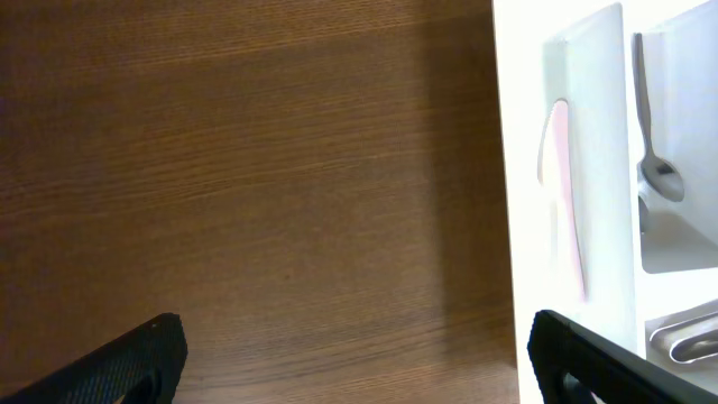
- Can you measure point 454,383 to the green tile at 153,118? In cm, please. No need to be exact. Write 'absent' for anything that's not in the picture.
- absent
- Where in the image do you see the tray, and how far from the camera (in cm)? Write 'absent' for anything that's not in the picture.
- 609,180, 28 centimetres
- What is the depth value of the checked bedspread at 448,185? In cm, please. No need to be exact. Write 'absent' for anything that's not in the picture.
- absent
